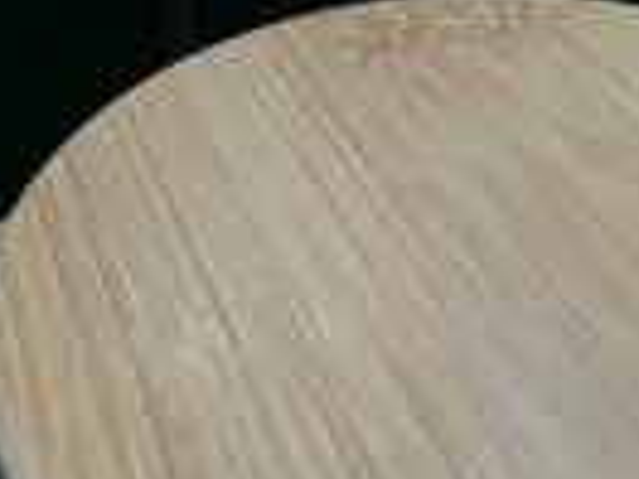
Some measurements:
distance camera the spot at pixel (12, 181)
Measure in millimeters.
The depth of the spot at pixel (12, 181) is 1313 mm.
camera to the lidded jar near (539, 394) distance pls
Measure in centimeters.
The lidded jar near (539, 394) sits 6.6 cm from the camera.
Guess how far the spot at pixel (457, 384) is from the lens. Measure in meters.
The spot at pixel (457, 384) appears at a camera distance of 0.067 m.
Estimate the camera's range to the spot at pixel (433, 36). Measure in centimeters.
Looking through the camera, the spot at pixel (433, 36) is about 10.8 cm away.
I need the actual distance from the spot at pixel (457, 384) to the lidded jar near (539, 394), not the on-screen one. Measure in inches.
Taking depth into account, the spot at pixel (457, 384) and the lidded jar near (539, 394) are 0.2 in apart.
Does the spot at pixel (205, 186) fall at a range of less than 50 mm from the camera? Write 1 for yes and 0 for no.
0
